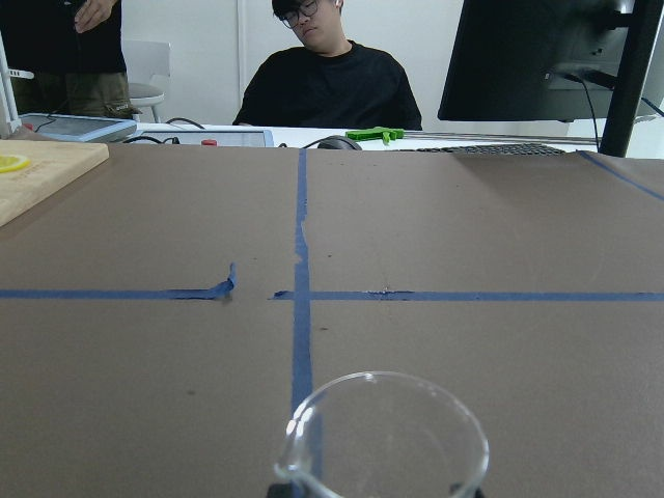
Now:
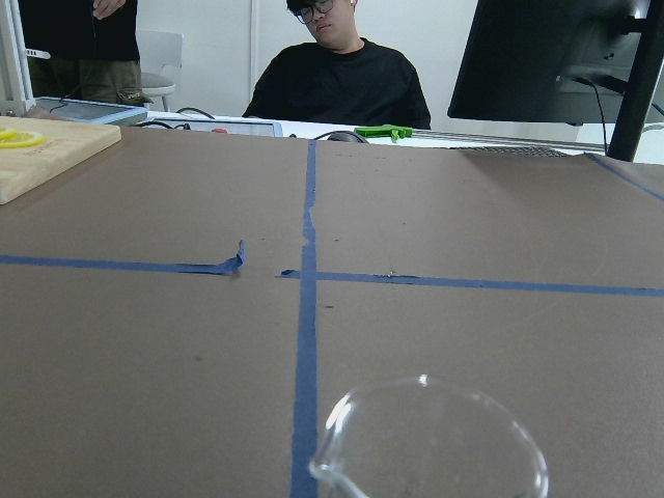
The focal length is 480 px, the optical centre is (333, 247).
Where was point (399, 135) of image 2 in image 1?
[391, 137]
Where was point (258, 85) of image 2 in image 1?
[248, 92]
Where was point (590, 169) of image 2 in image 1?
[584, 168]
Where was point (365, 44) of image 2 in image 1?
[353, 46]
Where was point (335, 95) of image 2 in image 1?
[325, 99]
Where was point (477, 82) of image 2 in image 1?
[466, 84]
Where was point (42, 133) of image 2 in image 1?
[27, 155]
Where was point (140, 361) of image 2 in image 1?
[131, 399]
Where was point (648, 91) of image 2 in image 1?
[638, 85]
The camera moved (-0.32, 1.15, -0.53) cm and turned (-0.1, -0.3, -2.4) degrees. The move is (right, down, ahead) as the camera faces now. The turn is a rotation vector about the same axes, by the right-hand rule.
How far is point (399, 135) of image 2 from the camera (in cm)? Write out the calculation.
Match in image 1: (391, 137)
Lens distortion: small
Corrected for the turn = (391, 137) rotated by (0.1, 0.3, 2.4) degrees = (398, 139)
Disparity in y = 139 - 135 = 4 px, too small to triangulate
Depth by eye ~ 123.8 cm
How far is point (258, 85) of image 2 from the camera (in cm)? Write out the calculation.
Match in image 1: (248, 92)
Lens distortion: small
Corrected for the turn = (248, 92) rotated by (0.1, 0.3, 2.4) degrees = (257, 88)
Disparity in y = 88 - 85 = 3 px, too small to triangulate
Depth by eye ~ 156.8 cm
